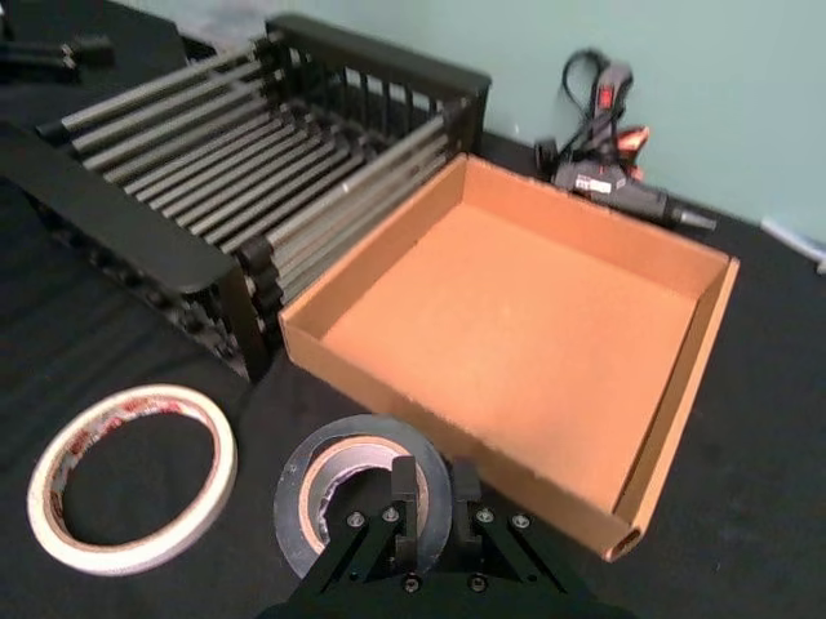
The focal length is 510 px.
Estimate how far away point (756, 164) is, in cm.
37.4
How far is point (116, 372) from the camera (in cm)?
29.3
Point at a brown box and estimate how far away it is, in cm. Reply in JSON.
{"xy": [516, 298], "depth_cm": 33.9}
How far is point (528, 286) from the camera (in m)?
0.347
